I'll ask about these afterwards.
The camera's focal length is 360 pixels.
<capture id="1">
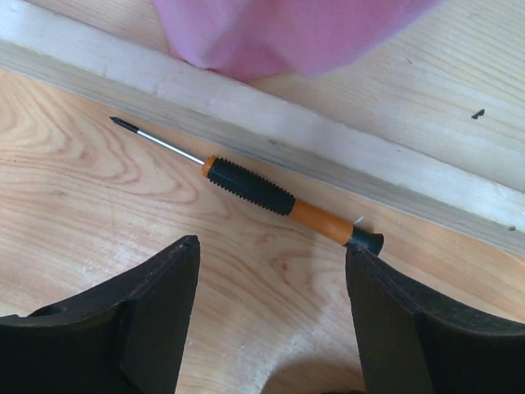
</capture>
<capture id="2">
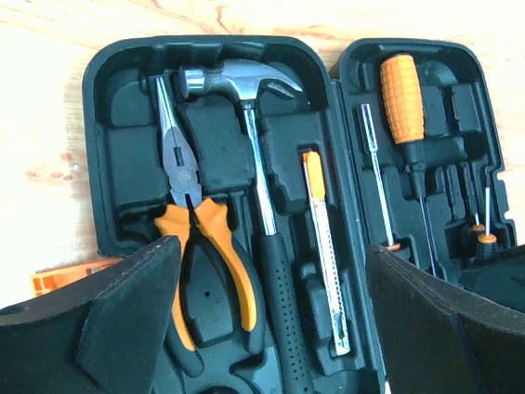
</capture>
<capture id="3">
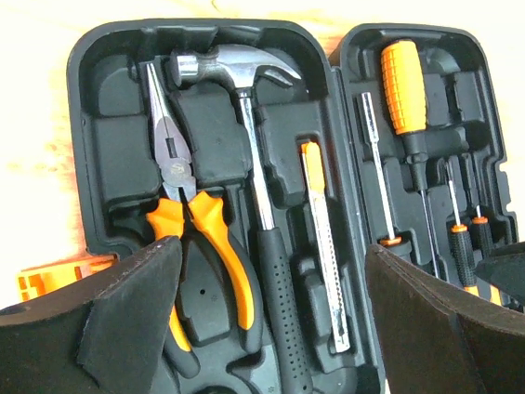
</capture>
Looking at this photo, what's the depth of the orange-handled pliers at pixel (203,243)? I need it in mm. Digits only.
193
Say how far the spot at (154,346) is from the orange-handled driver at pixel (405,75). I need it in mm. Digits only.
226
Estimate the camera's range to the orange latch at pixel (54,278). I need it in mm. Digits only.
181
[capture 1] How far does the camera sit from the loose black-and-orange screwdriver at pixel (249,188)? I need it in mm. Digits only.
170
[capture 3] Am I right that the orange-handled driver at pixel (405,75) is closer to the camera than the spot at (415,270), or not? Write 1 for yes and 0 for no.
0
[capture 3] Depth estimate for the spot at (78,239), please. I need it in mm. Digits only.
191
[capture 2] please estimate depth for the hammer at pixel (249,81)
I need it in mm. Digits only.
216
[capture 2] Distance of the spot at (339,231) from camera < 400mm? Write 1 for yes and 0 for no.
1
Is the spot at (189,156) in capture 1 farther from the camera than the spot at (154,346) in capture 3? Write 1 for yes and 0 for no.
1
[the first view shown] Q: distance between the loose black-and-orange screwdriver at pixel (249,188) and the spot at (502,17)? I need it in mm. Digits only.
171
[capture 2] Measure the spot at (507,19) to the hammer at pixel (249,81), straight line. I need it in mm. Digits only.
310
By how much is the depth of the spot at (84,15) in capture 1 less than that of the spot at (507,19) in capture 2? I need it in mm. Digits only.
182
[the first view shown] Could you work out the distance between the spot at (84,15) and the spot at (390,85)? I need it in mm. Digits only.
154
